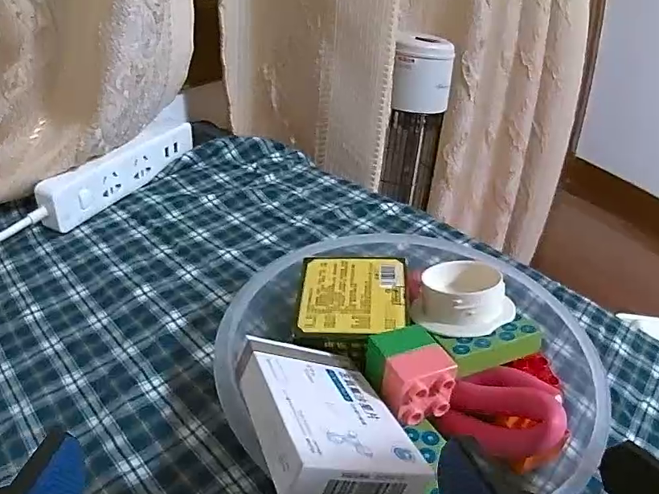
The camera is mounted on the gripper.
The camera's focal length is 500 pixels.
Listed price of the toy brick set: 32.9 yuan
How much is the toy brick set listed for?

32.9 yuan

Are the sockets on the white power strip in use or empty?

The sockets that can be seen are empty.

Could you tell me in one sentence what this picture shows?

A clear round container holding small boxes, toy bricks, a little cream cup and a pink looped object sits on a plaid cloth, with a white power strip and pale curtains behind it.

Determine the physical width of the yellow-green box near 350,294.

6.2 cm

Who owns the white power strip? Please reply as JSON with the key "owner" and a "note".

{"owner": null, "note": "The photo can't show who owns the power strip."}

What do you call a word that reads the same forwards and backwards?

A palindrome

